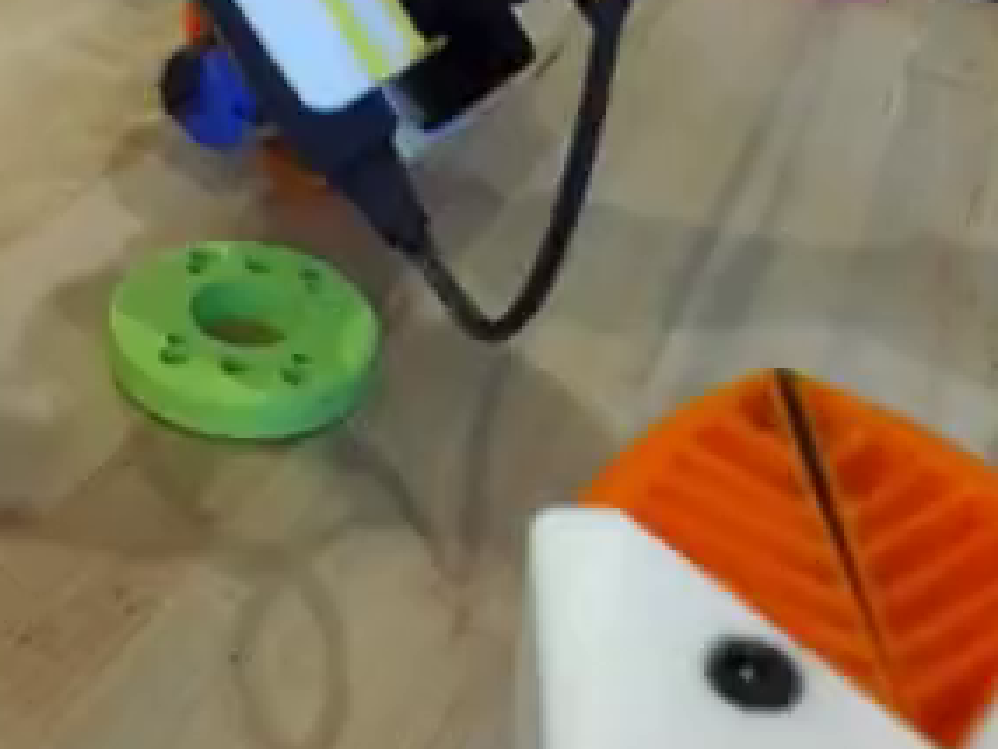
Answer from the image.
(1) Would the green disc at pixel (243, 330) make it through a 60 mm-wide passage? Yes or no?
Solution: No.
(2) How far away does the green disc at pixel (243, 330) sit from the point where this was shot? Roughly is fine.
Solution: Measured from the camera, the green disc at pixel (243, 330) is 439 mm away.
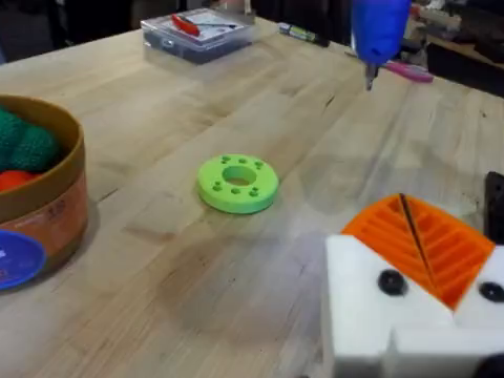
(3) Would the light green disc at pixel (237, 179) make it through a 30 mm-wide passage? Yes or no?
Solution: No.
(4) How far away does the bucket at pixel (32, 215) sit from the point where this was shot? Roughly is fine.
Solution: Measured from the camera, the bucket at pixel (32, 215) is 258 mm away.
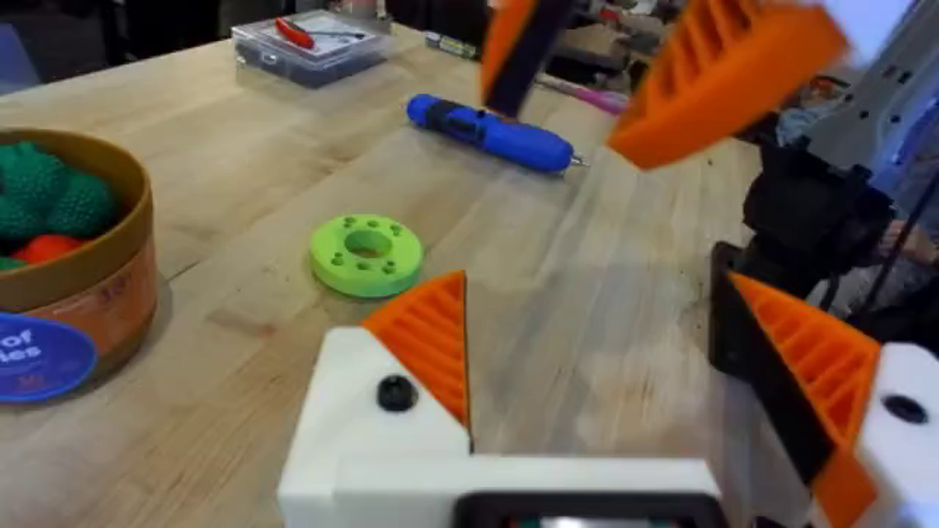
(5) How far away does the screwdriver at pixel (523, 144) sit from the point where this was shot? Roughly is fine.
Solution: Measured from the camera, the screwdriver at pixel (523, 144) is 614 mm away.
